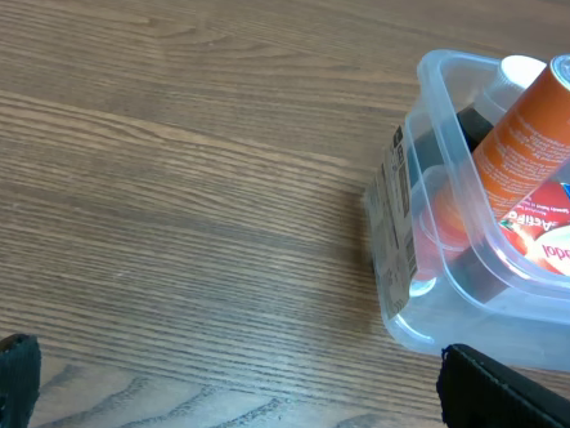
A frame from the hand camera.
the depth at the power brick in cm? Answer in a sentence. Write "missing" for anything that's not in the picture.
missing
Which is more close to camera, the pale cap or pixel (185, 199)? Answer in a sentence. Write "missing" for anything that's not in the picture.
Of the pale cap and pixel (185, 199), nearest the camera position is the pale cap.
